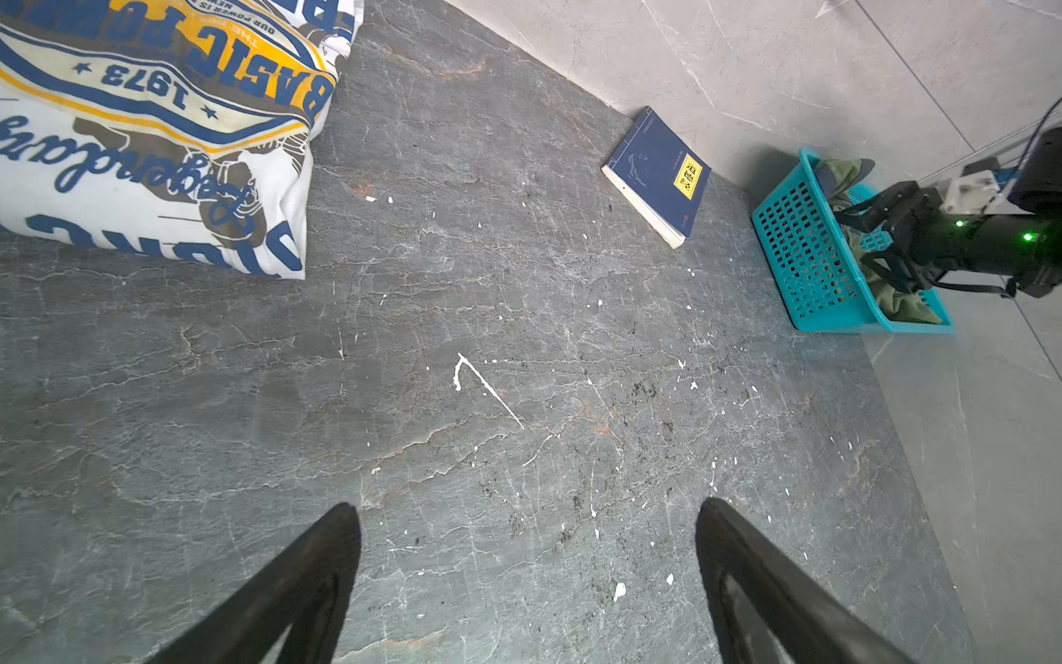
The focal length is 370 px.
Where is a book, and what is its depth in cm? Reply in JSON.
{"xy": [654, 169], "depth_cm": 47.5}
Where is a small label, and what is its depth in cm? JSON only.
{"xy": [691, 169], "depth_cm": 52.0}
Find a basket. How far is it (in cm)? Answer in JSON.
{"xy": [820, 280], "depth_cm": 50.4}
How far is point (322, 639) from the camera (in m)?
0.078
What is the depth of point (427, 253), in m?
0.283
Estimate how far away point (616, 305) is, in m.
0.370
